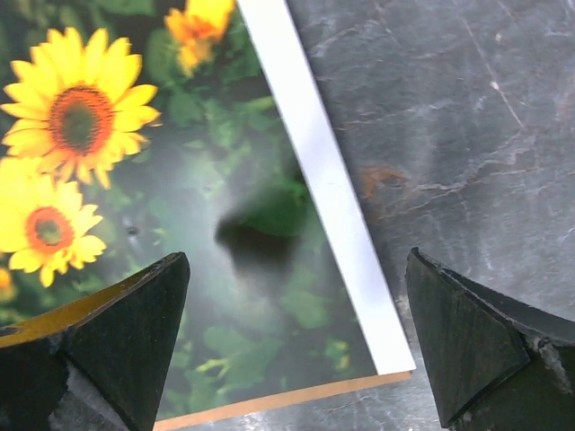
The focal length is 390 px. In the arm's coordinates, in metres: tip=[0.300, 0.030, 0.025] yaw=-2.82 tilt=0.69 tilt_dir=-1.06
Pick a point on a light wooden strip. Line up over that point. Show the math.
Light wooden strip: pixel (324, 391)
Going straight down, the gripper lands at: (302, 247)
Error right in the picture ≈ 0.011 m
Error up in the picture ≈ -0.071 m
Picture right, in the arm's axes = (cos(yaw), sin(yaw)) = (cos(-2.82), sin(-2.82)) = (-0.949, -0.316)
Picture up, in the arm's axes = (-sin(yaw), cos(yaw)) = (0.316, -0.949)
Move = error right · picture right + error up · picture up = 0.011 · (-0.949, -0.316) + (-0.071) · (0.316, -0.949) = (-0.033, 0.064) m
New position = tip + move = (0.300, 0.030) + (-0.033, 0.064) = (0.267, 0.094) m
Distance to move = √((-0.033)² + 0.064²) = 0.072 m
Lined up before moving (within 0.02 m)? 0.072 ≥ 0.02, so no
